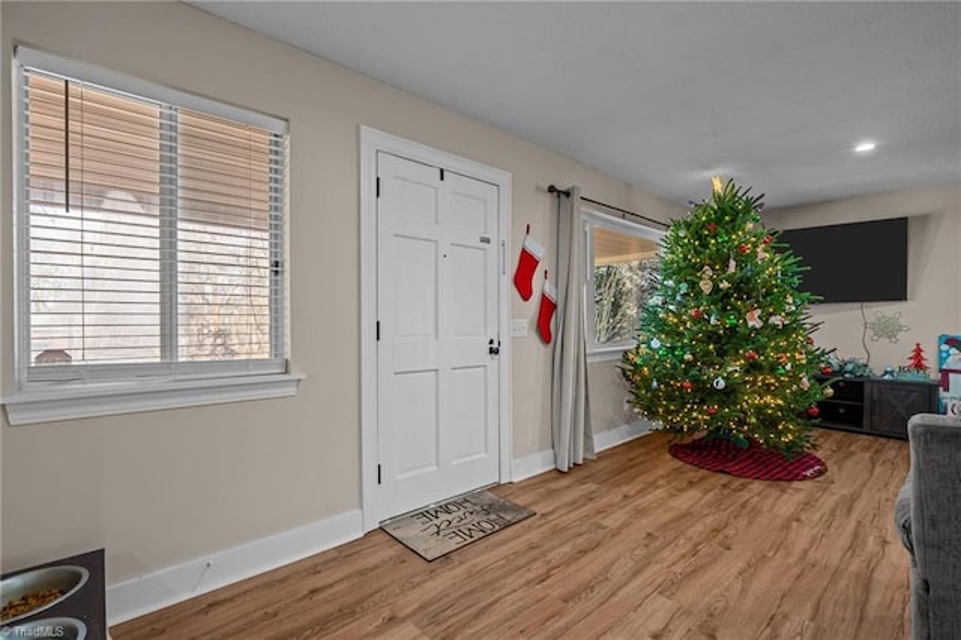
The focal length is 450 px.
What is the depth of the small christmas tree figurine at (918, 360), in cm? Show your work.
Endpoints: (917, 342), (917, 373)
True span ≈ 30.4 cm
Span in pixels = 373 − 342 = 31 px
Distance = focal length × true span ÷ span in pixels = 450 × 30.4 ÷ 31 = 441.3 cm
